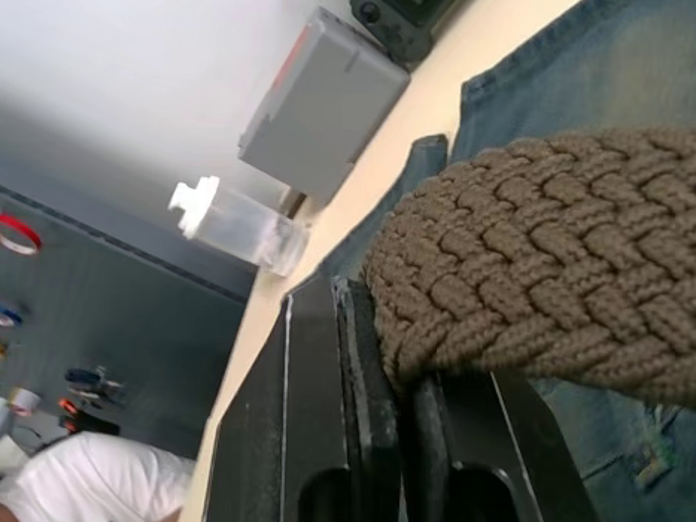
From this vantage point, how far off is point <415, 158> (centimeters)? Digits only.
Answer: 48.0
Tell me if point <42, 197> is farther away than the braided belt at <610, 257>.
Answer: yes
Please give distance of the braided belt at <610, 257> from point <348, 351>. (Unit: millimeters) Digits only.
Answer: 31
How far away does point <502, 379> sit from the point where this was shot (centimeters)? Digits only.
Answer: 6.7
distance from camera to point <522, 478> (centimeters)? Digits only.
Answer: 5.8
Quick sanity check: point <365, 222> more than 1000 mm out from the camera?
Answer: no
